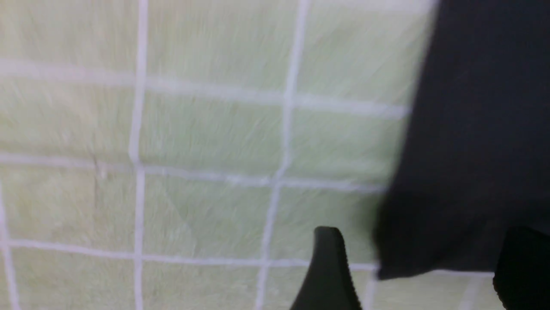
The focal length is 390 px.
Pixel (205, 92) has a depth from the camera of 5.3 in.
Of the two, pixel (186, 47) and pixel (173, 245), the one nearest the camera is pixel (186, 47).
The distance of pixel (173, 245) from pixel (394, 221) is about 3.6 in.
Pixel (186, 47) lies at a distance from pixel (489, 63) of about 4.1 in.
The distance separating pixel (52, 280) and pixel (221, 261) is roughly 2.8 in.
